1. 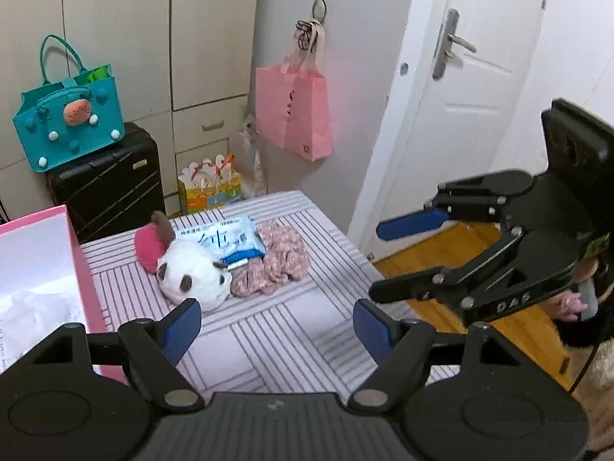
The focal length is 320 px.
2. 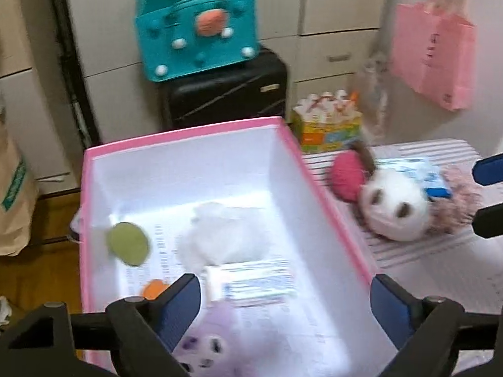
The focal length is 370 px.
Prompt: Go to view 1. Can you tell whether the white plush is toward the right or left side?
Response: Left

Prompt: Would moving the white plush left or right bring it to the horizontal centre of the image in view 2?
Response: Left

